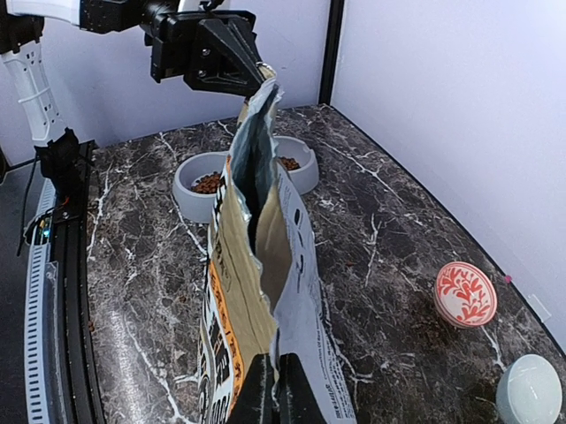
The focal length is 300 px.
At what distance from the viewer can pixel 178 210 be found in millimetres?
553

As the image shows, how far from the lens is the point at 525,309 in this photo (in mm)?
415

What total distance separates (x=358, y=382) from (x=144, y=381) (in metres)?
0.283

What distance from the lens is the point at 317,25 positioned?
770 millimetres

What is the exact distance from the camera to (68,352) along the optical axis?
13.38 inches

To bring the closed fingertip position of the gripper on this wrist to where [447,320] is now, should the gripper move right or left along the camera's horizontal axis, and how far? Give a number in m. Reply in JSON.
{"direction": "right", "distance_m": 0.251}

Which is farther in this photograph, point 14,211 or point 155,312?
point 14,211

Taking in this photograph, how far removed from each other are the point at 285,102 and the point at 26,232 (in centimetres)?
79.3

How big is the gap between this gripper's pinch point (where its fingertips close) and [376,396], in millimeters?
335

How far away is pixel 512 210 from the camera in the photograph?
45.8 centimetres

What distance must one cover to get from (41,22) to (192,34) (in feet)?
1.234

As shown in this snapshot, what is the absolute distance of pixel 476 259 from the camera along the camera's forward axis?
0.499 m

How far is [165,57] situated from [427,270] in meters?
0.501

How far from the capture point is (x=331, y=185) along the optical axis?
2.053 feet

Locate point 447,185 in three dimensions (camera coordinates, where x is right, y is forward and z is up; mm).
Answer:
(387, 601, 62)

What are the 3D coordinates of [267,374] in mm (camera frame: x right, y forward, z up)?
(-2, 78, -46)

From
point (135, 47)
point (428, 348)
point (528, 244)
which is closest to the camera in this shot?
point (428, 348)

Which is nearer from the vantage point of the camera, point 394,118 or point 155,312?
point 155,312

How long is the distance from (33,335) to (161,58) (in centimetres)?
44.5

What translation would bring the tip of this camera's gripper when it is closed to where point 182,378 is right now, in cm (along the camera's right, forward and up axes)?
(-12.0, 24.9, -16.4)

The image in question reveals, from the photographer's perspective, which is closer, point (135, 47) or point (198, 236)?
point (198, 236)

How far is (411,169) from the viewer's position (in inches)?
27.43

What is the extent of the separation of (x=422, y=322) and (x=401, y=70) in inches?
22.06

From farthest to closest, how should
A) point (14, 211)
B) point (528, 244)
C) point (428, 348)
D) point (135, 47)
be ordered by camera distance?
1. point (135, 47)
2. point (14, 211)
3. point (528, 244)
4. point (428, 348)

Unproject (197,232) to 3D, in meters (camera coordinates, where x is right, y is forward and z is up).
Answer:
(-0.135, 0.519, -0.035)

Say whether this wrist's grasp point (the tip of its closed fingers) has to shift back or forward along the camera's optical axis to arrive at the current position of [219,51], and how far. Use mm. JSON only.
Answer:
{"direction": "forward", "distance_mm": 131}

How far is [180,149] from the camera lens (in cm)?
69.6
